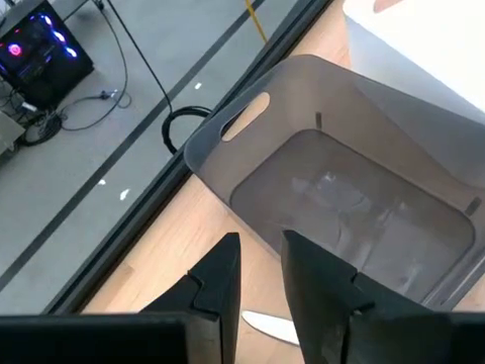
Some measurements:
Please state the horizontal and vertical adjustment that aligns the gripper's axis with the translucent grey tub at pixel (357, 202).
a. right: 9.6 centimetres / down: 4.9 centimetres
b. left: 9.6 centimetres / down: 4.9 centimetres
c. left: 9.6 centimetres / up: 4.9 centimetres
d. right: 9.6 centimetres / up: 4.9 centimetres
a. right: 9.6 centimetres / down: 4.9 centimetres
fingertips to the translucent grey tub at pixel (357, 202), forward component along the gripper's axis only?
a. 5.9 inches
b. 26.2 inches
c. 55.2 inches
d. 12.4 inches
a. 5.9 inches
